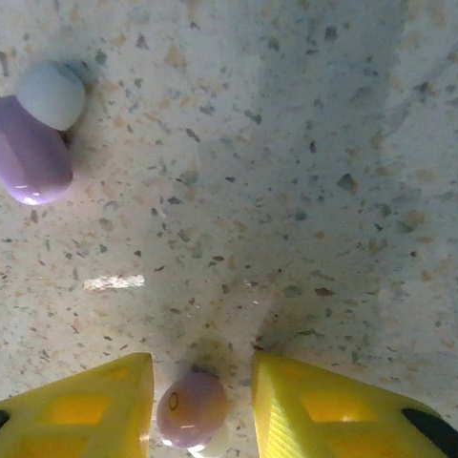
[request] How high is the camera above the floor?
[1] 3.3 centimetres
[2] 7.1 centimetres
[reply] 2
